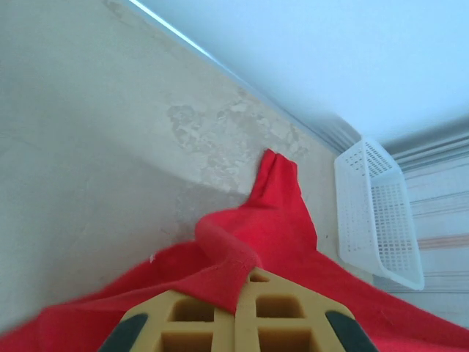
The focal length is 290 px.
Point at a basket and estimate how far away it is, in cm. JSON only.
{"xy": [390, 260], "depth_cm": 75.9}
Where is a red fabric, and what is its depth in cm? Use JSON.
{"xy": [269, 234], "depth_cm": 48.1}
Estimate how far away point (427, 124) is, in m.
0.810
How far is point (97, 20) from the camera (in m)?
0.399
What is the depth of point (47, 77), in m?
0.331
